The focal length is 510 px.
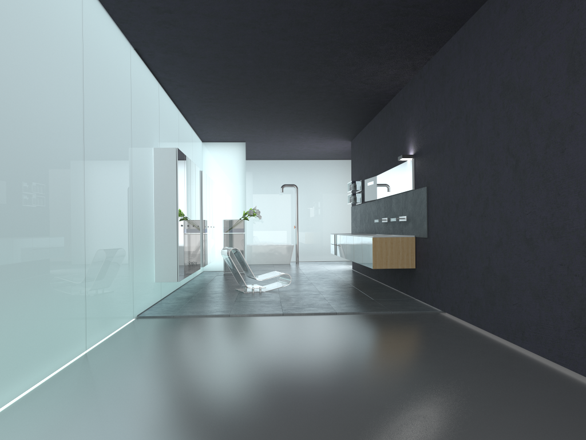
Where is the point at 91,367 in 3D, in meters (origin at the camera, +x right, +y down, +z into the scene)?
(-1.82, 1.23, 4.58)

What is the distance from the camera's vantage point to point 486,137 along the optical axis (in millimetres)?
5823

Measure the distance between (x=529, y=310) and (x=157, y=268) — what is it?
18.7 feet

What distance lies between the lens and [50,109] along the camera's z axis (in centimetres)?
436

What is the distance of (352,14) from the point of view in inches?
240

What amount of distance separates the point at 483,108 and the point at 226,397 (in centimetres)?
436

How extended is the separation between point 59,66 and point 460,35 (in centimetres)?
483

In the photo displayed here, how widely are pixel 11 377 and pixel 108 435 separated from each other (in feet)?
3.65

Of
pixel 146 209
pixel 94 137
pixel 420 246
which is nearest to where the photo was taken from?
pixel 94 137

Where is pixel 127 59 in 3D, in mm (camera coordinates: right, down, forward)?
(-2230, -2318, 6853)

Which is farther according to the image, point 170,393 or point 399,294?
point 399,294

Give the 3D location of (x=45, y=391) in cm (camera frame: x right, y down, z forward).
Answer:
(-191, 123, 391)

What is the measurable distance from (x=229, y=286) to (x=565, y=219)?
7.67m

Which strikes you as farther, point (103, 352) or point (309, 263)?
point (309, 263)

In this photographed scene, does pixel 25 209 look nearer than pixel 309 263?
Yes

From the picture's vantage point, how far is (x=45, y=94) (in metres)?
4.27

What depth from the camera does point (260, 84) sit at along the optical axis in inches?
355

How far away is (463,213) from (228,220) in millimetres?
8519

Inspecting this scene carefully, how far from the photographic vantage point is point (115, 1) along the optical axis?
18.7ft

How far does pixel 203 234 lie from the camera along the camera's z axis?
1169 centimetres

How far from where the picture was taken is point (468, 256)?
20.9 feet

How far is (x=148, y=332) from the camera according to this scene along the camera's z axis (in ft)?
20.2

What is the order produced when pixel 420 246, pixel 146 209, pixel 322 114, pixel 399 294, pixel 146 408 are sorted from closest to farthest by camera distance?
pixel 146 408 < pixel 146 209 < pixel 420 246 < pixel 399 294 < pixel 322 114
